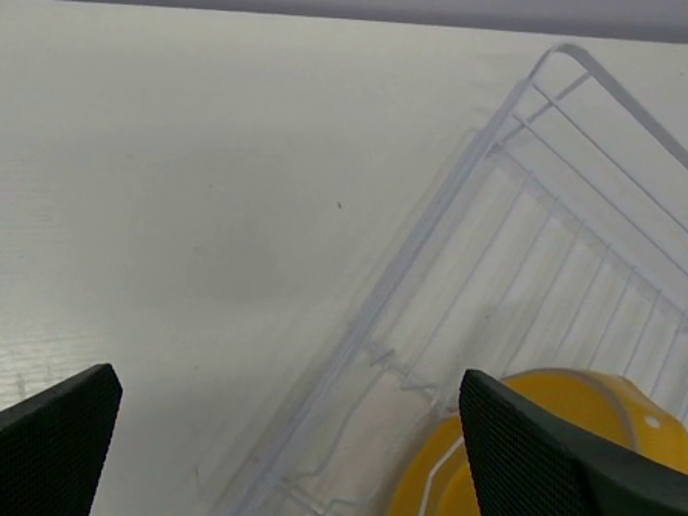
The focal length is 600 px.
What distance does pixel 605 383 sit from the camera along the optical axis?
1.033 feet

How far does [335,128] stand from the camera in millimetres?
443

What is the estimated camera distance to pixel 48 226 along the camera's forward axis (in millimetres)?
353

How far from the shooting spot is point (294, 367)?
394 millimetres

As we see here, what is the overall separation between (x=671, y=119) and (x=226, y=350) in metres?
0.465

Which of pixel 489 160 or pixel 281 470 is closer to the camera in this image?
pixel 281 470

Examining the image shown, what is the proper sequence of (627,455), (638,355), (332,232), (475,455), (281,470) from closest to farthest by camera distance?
(627,455), (475,455), (281,470), (332,232), (638,355)

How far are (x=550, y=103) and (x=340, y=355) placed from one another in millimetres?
269

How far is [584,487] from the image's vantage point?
82 mm

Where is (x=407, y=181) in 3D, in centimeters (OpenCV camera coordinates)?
(4.7, -5.6, 45.7)

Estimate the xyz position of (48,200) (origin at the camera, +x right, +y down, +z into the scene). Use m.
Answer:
(-0.179, -0.035, 0.356)

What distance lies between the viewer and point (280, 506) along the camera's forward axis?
0.371 meters

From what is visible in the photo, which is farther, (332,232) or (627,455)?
(332,232)

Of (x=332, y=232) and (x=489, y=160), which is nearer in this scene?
(x=332, y=232)

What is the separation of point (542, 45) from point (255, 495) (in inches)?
17.11

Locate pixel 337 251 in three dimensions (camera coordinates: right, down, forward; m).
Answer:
(-0.005, -0.004, 0.423)

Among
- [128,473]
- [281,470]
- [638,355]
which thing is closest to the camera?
[128,473]

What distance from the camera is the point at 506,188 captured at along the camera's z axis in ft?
1.607

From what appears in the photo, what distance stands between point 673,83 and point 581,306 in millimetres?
250

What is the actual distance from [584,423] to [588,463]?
242 millimetres

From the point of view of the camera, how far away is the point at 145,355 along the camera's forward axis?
0.359m

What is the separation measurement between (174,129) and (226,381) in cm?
16.8

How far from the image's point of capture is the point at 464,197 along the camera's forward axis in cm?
47.3
